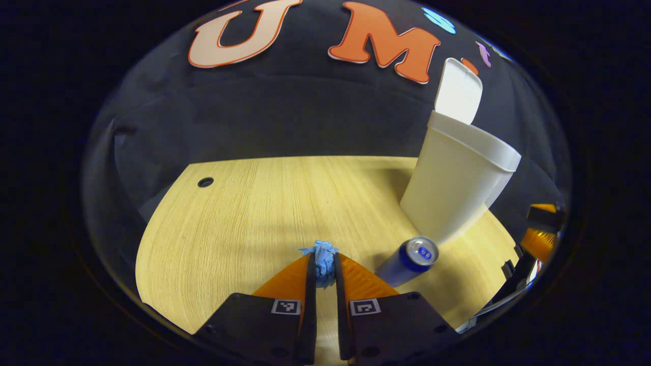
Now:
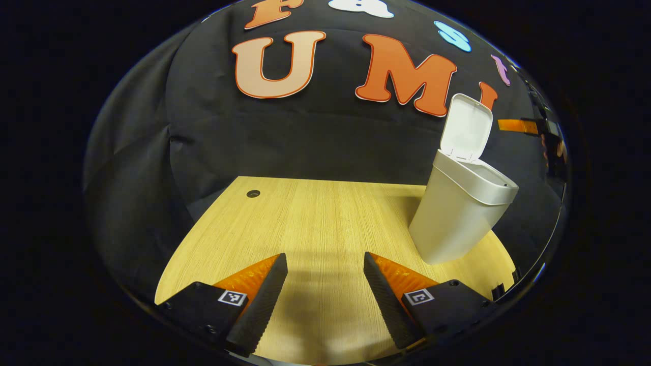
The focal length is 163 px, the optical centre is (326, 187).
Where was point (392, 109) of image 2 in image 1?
[370, 71]
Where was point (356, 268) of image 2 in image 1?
hidden
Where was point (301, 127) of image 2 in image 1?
[260, 94]
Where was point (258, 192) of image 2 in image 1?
[211, 179]
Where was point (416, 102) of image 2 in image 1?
[397, 67]
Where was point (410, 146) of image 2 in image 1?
[390, 113]
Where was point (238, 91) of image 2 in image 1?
[189, 65]
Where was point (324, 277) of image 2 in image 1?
hidden
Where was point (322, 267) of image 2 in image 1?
hidden
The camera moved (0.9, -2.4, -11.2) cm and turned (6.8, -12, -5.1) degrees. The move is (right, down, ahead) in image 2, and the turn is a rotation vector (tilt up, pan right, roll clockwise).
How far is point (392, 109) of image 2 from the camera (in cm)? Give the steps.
Same point in image 1: (370, 71)
Lens distortion: too large to triangulate
Depth by eye ≈ 48.4 cm
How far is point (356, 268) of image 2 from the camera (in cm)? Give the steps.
Same point in image 1: hidden, so can't triangulate
Depth by eye ≈ 31.4 cm
